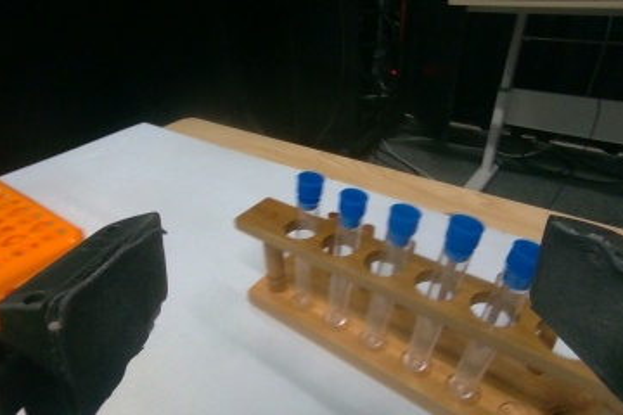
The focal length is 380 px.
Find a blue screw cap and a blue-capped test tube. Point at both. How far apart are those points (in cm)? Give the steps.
Blue screw cap: at (521, 260), depth ≈ 16.1 cm
Blue-capped test tube: at (405, 215), depth ≈ 19.2 cm
Offset across the image ≈ 4.6 cm
Depth offset = 19.2 − 16.1 = 3.1 cm
Straight-line distance = √(offset across the image² + depth offset²) = √(4.6² + 3.1²) = 5.5 cm
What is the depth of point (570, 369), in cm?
15.9
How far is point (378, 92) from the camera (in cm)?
191.3
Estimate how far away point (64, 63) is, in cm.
108.2
